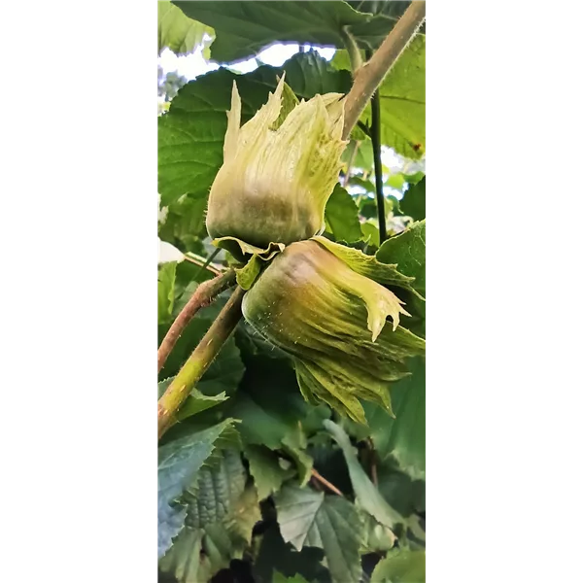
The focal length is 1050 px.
the hazelnut in green husk seen at (332, 325) how wide
Round it. Tell me briefly. Answer: About 0.03 meters, judging by the image.
Quick one: depth of the large hazel leaf seen at (208, 123)? Round it. Tell me briefly. Answer: Approximately 0.25 meters.
Report the longest visible dimension of the hazelnut in green husk seen at (332, 325). Round it. Tell me briefly. Answer: Looks like 0.04 meters.
how far is the hazelnut in green husk seen at (332, 325) from the large hazel leaf seen at (208, 123) in real life
Round it. Tell me briefly. Answer: They're about 0.06 meters apart.
Find the depth of the hazelnut in green husk seen at (332, 325). Round it. Answer in a sentence. Answer: The hazelnut in green husk seen at (332, 325) sits about 0.23 meters away.
Camera-to-hairy stem seen at (198, 361) range? Round it. Tell me briefly. Answer: It's roughly 0.25 meters from the lens.
